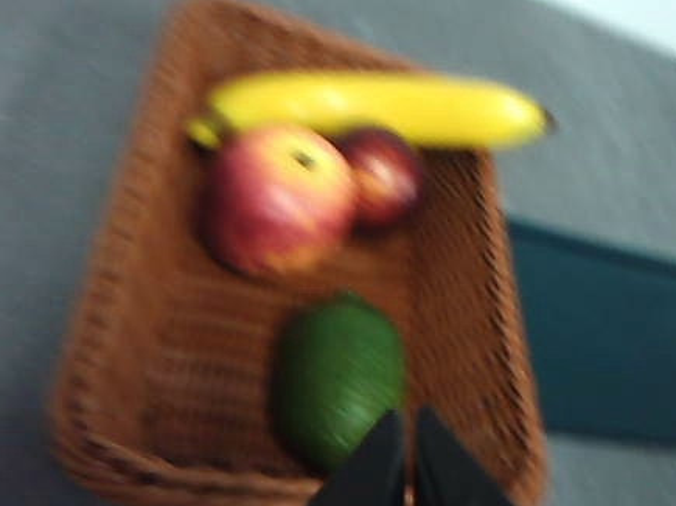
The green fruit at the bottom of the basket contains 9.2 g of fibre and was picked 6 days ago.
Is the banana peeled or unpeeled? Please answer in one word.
Unpeeled
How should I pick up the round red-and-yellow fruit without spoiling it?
Hold it gently around its sides and avoid squeezing, so it doesn't bruise.
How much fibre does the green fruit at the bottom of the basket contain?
9.2 g
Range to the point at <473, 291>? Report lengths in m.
0.368
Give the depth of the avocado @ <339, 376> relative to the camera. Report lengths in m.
0.288
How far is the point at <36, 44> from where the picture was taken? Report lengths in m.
0.414
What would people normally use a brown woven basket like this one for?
It is normally used for holding, storing or carrying things.
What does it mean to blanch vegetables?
Boil them briefly, then cool them in ice water
